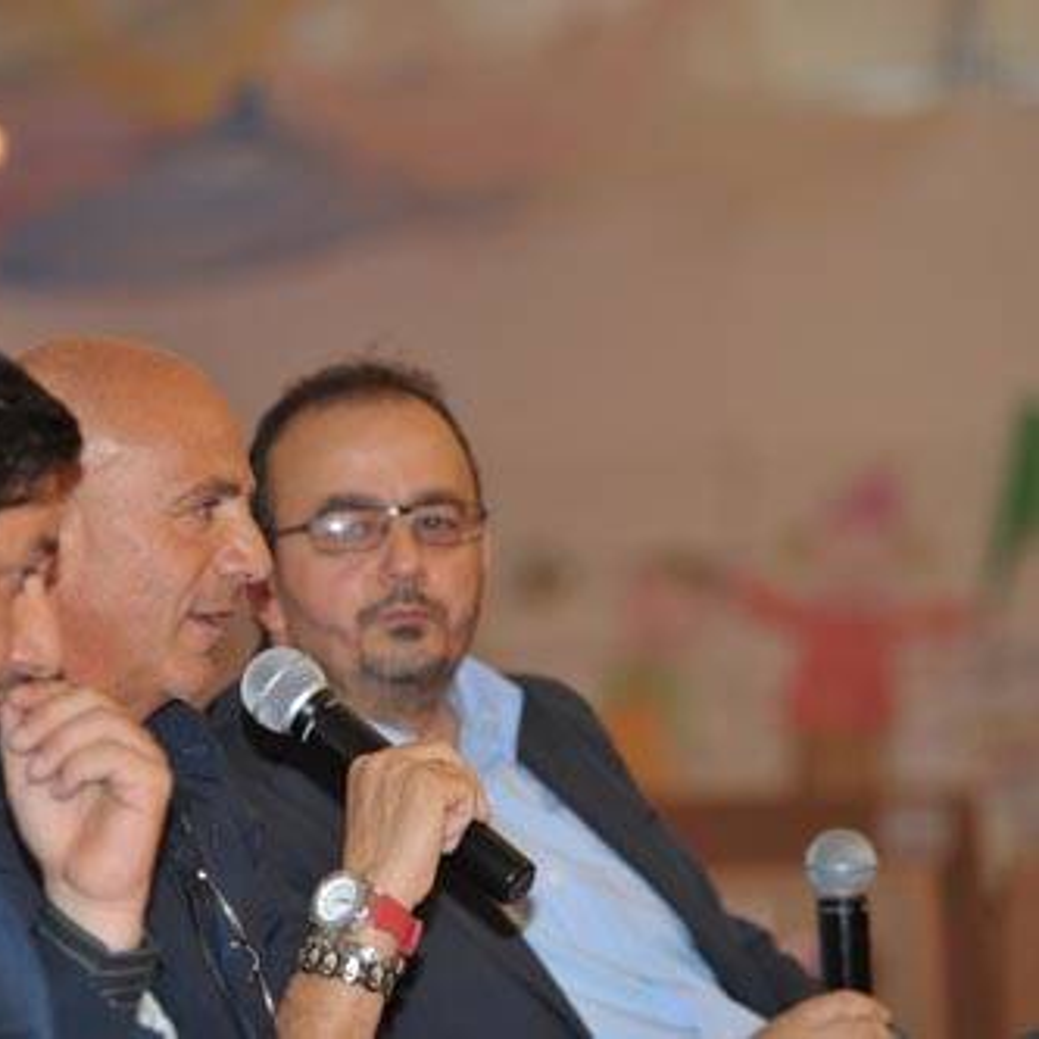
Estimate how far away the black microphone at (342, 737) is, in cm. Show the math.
Edge pixels: (249, 662), (517, 906)
Physical span parallel to the image plane ≈ 22.3 cm
Span in the image = √((517 − 249)² + (906 − 662)²) = 362 px
Focal length ≈ 9470 px
Distance from the camera = focal length × physical span / span in the image = 9470 × 22.3 / 362 = 583.4 cm
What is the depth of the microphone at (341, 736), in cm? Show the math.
Edge pixels: (249, 663), (514, 906)
Physical span parallel to the image plane ≈ 22.1 cm
Span in the image = √((514 − 249)² + (906 − 663)²) = 360 px
Distance from the camera = focal length × physical span / span in the image = 9470 × 22.1 / 360 = 581.4 cm
